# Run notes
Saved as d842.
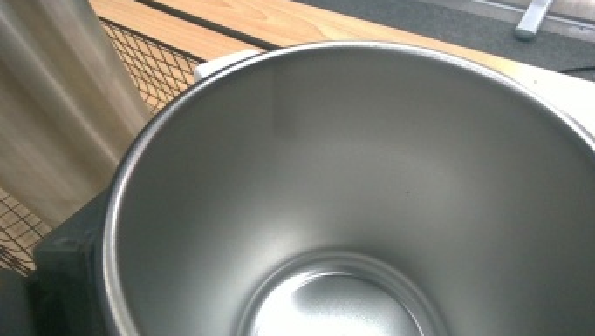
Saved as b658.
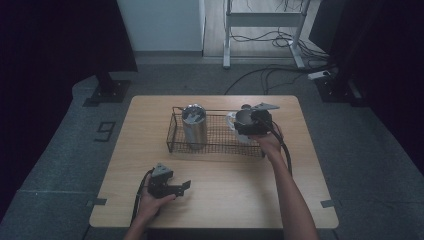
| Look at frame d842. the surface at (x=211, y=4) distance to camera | 42 cm. |
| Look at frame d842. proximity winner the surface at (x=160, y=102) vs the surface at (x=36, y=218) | The surface at (x=36, y=218). |
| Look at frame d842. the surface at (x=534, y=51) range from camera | 128 cm. |
